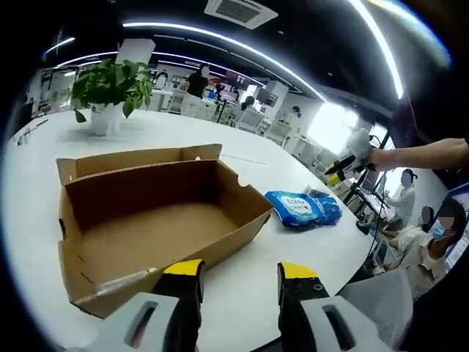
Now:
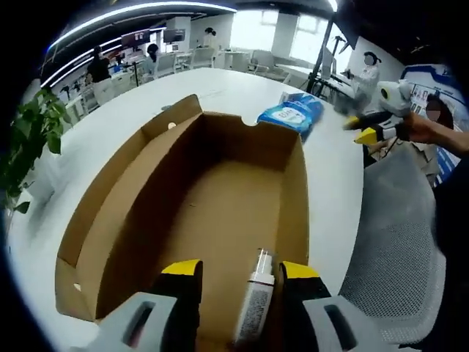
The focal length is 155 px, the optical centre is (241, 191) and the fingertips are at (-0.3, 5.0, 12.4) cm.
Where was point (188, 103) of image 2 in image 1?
[215, 148]
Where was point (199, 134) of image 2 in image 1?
[206, 174]
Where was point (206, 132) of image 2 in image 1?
[213, 176]
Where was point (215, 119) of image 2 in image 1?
[221, 168]
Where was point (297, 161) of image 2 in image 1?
[250, 226]
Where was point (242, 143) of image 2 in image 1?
[234, 200]
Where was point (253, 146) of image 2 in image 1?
[238, 205]
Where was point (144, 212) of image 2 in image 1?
[128, 186]
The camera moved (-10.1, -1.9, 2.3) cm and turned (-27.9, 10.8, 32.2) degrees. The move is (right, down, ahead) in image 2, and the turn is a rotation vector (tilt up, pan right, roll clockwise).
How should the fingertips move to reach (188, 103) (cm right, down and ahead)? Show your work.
Same point in image 1: (215, 148)
Lens distortion: too large to triangulate
Depth by eye ≈ 21.0 cm
Right of the camera ≈ -8.5 cm
Down from the camera ≈ -14.2 cm
From the fingertips = (right, down, depth) - fingertips = (-8.5, -14.2, 21.0) - (-0.3, 5.0, 12.4) = (-8.2, -19.2, 8.6) cm
Would closing now pinch that exact spot? no
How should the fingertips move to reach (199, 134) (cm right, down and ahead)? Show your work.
Same point in image 1: (206, 174)
Lens distortion: small
Without the rotation = (206, 174) rotated by (27.9, -10.8, -32.2) degrees = (137, 125)
Shift in x = 137 - 199 = -62 px
Pixels from centre = 137 - 241 = -104 px
Depth = (focal length × move right - pixels from centre × move ahead) / shift = (155 × (-10.1) - (-104) × 2.3) / (-62) = (-1565.5 - (-239.2)) / (-62) = -1326.3 / (-62) = 21.4 cm
Right of the camera ≈ -6.3 cm
Down from the camera ≈ -8.5 cm
From the fingertips = (right, down, depth) - fingertips = (-6.3, -8.5, 21.4) - (-0.3, 5.0, 12.4) = (-6.0, -13.5, 9.0) cm
Would closing now pinch that exact spot? no
